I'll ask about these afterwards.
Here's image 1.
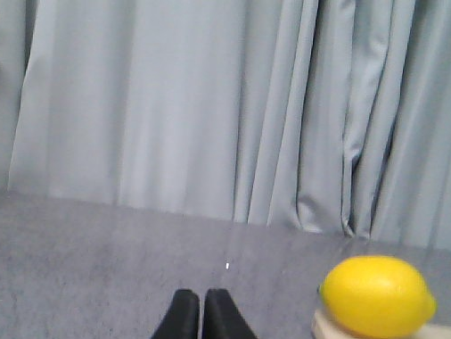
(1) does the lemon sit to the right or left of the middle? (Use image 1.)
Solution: Right
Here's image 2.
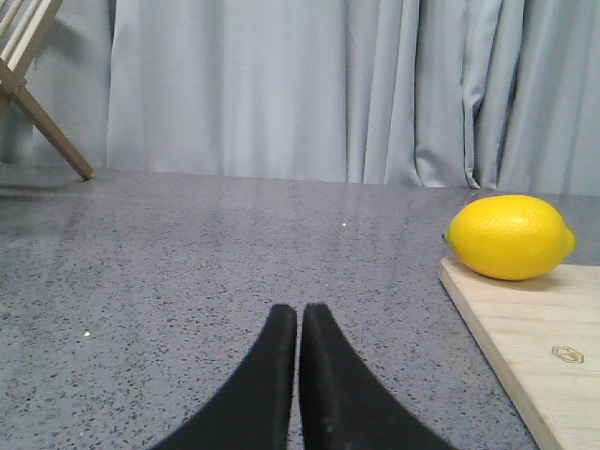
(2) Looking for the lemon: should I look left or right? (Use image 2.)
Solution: Right
